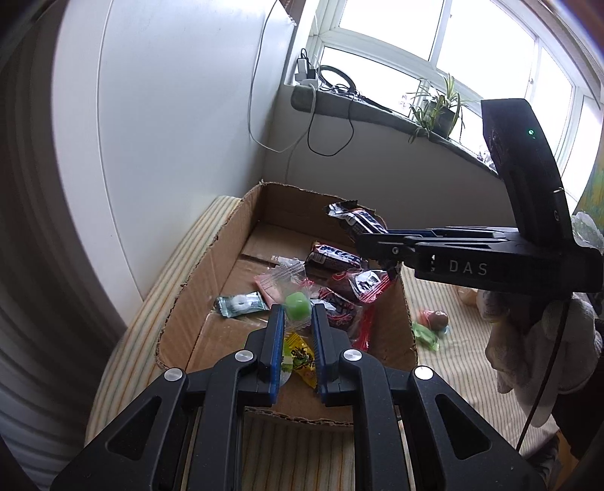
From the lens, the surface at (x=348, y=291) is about 21cm away.
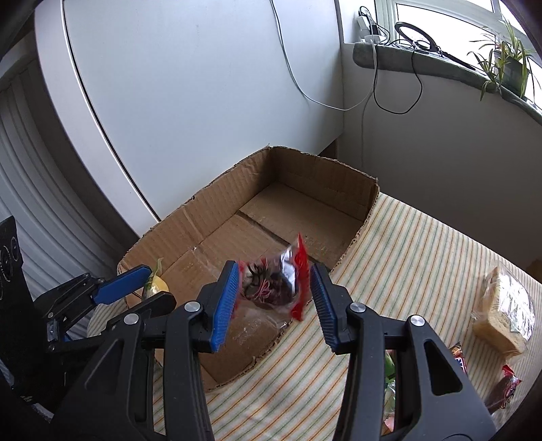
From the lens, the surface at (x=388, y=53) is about 37cm away.
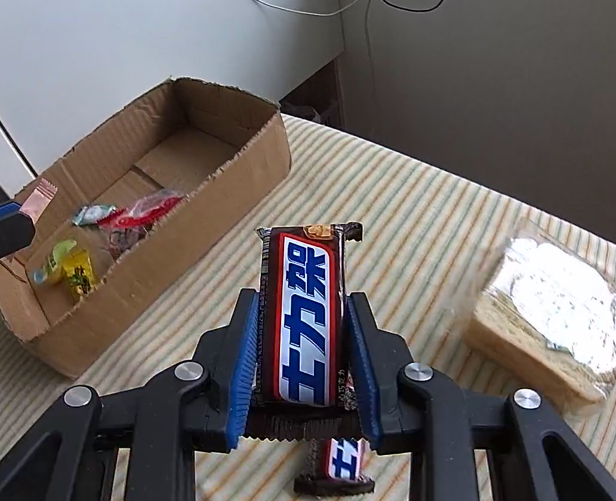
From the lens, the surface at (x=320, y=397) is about 10cm away.
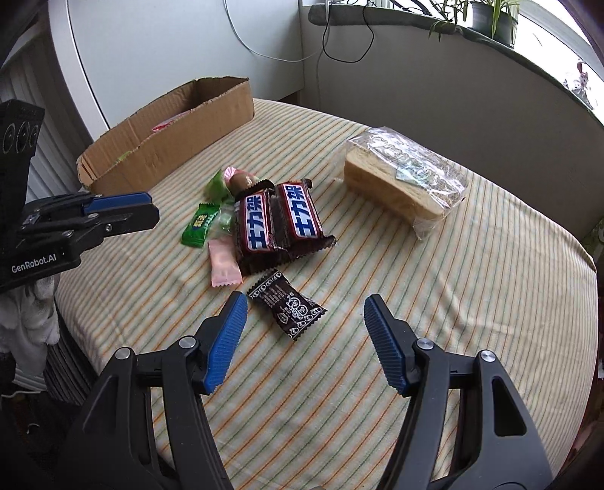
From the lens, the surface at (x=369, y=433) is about 10cm away.
